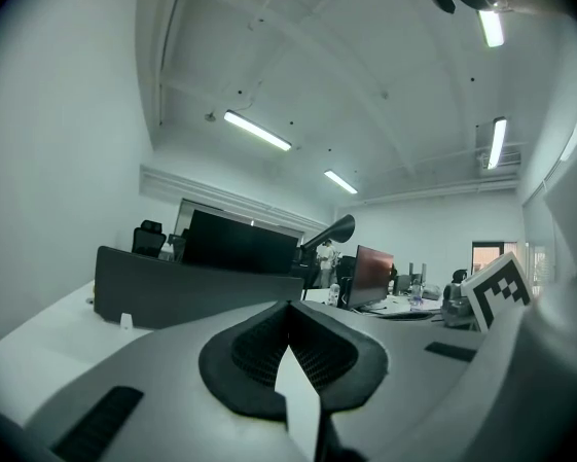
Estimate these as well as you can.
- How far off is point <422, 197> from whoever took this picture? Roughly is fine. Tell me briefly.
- Around 3.1m.
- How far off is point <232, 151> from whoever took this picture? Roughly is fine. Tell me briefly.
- Around 3.2m.
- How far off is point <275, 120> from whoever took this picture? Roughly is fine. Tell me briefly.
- Around 2.5m.
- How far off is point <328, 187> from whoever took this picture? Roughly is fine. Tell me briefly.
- Around 4.5m.
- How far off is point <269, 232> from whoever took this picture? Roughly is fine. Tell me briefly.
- Around 0.8m.
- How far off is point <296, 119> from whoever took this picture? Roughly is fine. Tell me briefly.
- Around 2.4m.
